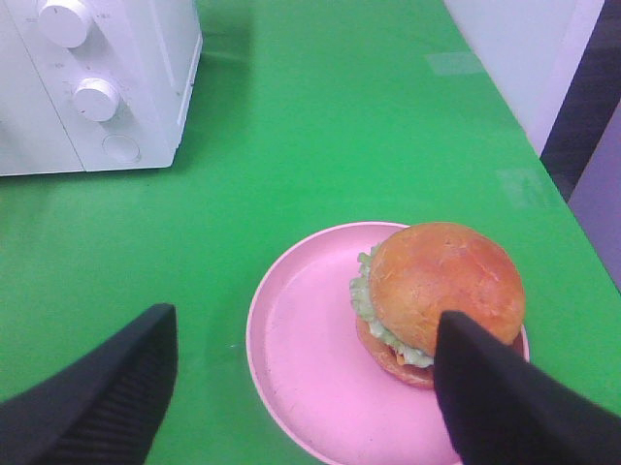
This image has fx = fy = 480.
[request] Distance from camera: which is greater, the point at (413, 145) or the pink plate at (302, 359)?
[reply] the point at (413, 145)
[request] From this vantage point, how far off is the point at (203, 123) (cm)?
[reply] approximately 59.1 cm
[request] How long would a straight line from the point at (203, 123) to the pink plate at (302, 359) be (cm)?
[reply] approximately 33.3 cm
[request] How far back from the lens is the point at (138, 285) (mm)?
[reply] approximately 436 mm
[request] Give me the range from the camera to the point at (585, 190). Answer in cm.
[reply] approximately 62.0 cm
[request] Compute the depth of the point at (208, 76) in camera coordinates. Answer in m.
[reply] approximately 0.662 m
